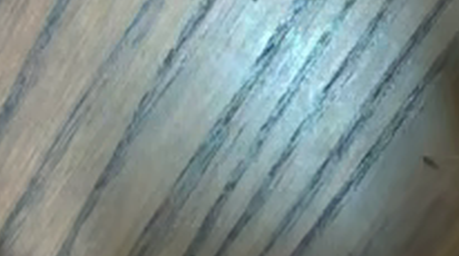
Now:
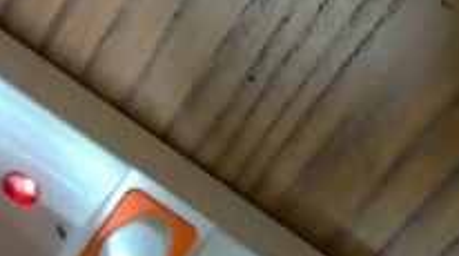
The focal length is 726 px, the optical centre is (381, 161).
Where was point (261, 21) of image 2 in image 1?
[202, 188]
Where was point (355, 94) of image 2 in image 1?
out of view
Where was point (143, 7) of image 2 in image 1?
[59, 175]
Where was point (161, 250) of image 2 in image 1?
out of view
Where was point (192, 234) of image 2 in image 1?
out of view
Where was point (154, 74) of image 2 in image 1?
out of view
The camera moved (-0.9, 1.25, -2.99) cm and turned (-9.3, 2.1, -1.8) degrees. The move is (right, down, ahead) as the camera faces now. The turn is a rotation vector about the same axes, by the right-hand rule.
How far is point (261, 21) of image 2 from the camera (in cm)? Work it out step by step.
Match in image 1: (202, 188)
Lens distortion: small
Without the rotation = (202, 188) rotated by (9.3, -2.1, 1.8) degrees = (173, 63)
Parallax in x = 173 − 261 = -88 px
Pixels from centre = 173 − 381 = -208 px
Depth = (focal length × move right − pixels from centre × move ahead) ÷ parallax = (726 × (-0.9) − (-208) × (-2.99)) ÷ (-88) = (-653.4 − 621.92) ÷ (-88) = -1275.32 ÷ (-88) = 14.5 cm
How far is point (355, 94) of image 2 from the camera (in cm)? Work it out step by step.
Match in image 1: out of view, so can't triangulate
Depth ≈ 14.5 cm
